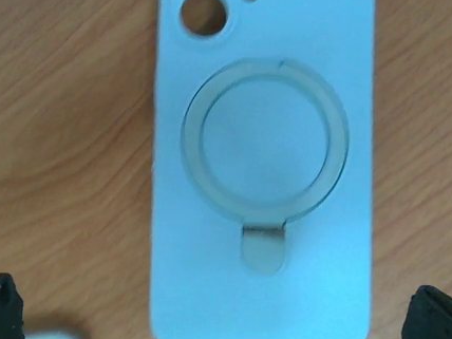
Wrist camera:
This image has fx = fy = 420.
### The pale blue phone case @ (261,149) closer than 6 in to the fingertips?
Yes

